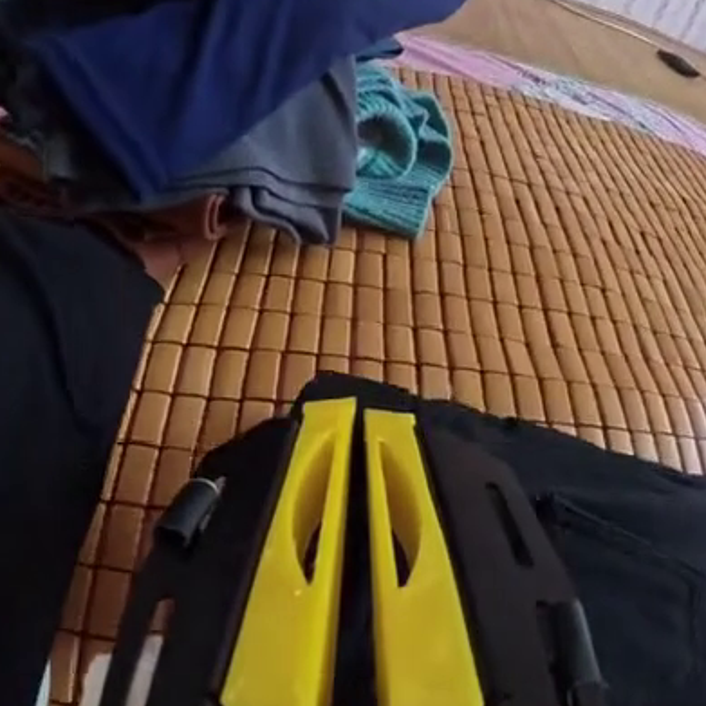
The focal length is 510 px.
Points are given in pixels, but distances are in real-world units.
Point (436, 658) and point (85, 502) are 18.3 centimeters apart.
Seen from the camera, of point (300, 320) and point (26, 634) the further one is point (300, 320).
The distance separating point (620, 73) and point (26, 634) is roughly 124.8 centimeters.
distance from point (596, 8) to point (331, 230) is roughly 157.5 centimeters
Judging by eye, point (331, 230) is 40.1 centimeters from the camera.
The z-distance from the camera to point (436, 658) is 6.3 centimeters.
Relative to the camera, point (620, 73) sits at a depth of 91.4 centimeters.
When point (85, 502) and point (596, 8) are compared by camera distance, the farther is point (596, 8).
